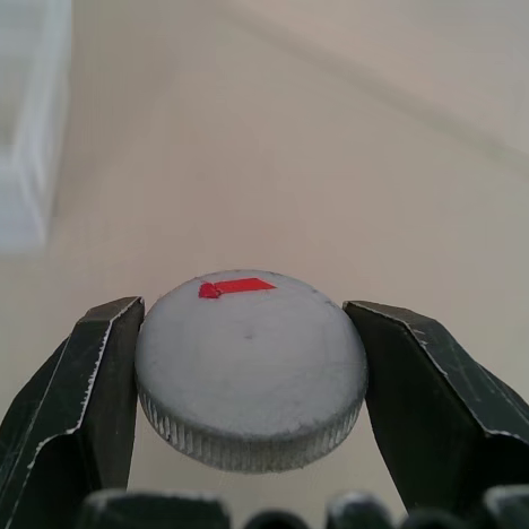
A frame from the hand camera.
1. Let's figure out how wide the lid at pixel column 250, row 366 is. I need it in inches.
1.7 in.
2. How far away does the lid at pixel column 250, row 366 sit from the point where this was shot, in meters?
0.080 m.
